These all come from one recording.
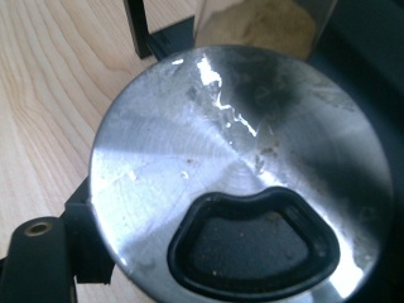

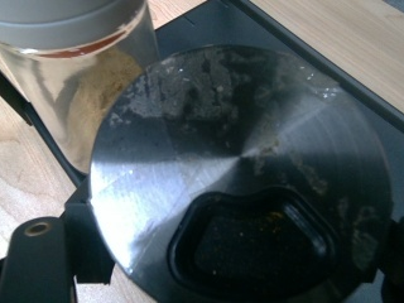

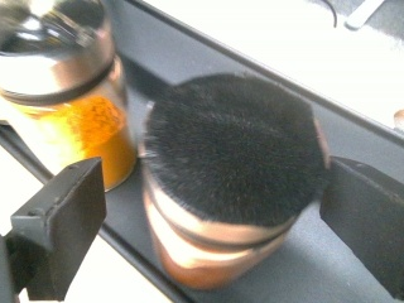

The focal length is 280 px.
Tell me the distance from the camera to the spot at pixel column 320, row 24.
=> 0.337 m
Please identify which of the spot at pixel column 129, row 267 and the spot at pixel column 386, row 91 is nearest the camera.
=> the spot at pixel column 129, row 267
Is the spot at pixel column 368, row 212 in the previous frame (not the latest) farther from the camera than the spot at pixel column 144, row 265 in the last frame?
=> no
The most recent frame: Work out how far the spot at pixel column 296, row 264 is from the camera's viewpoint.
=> 0.181 m
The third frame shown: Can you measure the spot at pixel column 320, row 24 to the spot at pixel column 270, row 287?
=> 0.305 m
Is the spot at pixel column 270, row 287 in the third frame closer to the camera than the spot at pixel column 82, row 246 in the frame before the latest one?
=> no
